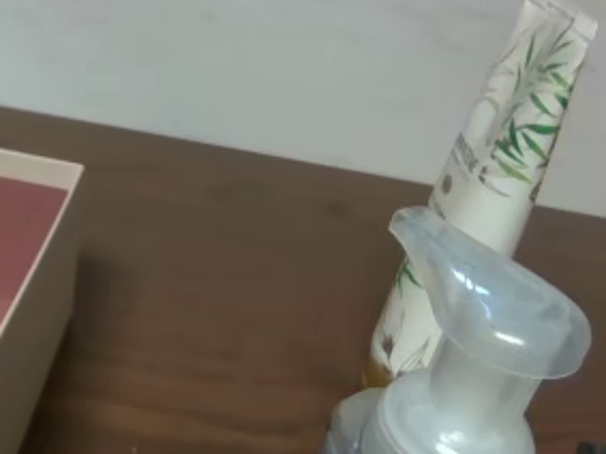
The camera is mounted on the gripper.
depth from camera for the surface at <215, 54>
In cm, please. The distance from the camera to the surface at <215, 54> is 57.5 centimeters.
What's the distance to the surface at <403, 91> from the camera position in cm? The surface at <403, 91> appears at a camera distance of 60.1 centimeters.
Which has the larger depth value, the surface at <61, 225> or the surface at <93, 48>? Comparing the surface at <61, 225> with the surface at <93, 48>, the object at greater depth is the surface at <93, 48>.
